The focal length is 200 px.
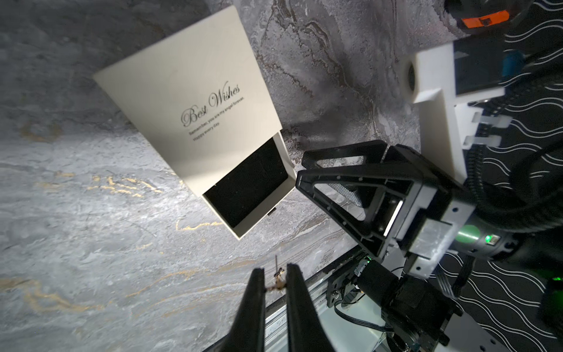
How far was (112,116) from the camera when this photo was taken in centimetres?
12.1

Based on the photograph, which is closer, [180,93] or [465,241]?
[180,93]

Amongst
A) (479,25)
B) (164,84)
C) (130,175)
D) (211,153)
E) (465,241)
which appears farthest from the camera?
(479,25)

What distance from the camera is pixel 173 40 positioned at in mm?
86

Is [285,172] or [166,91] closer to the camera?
[166,91]

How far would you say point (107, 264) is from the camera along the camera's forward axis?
14.4 cm

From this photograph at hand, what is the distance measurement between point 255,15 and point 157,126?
0.115 m

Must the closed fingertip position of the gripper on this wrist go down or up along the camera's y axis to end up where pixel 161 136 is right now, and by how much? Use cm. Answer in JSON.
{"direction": "up", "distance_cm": 6.4}

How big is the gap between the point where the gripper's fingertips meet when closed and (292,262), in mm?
200

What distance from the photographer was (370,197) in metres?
0.171

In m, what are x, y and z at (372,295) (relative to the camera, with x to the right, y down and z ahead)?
(0.178, 0.226, 0.368)

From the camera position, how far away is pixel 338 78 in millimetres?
222

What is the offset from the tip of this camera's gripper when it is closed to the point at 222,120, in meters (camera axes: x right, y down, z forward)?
(-0.031, -0.075, 0.015)

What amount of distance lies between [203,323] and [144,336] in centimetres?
5.8

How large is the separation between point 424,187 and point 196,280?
210 millimetres

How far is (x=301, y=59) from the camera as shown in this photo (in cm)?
18.7

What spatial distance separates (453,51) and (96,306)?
302 millimetres

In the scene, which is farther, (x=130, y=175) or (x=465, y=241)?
(x=465, y=241)

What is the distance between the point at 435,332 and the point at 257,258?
0.949ft

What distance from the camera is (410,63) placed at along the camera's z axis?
13.9 centimetres

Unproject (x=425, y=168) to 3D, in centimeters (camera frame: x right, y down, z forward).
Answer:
(11.0, 0.2, 14.5)

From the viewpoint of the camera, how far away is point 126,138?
0.128m

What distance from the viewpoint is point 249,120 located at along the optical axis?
121mm

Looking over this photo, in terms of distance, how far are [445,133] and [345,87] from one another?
0.121 m

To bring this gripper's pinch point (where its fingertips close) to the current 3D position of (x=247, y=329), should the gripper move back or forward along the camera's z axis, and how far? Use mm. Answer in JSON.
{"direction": "back", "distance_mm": 36}

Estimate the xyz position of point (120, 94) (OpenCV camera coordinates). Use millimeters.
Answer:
(-65, -28, 81)

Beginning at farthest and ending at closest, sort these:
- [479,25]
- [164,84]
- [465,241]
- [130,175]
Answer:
[479,25] → [465,241] → [130,175] → [164,84]
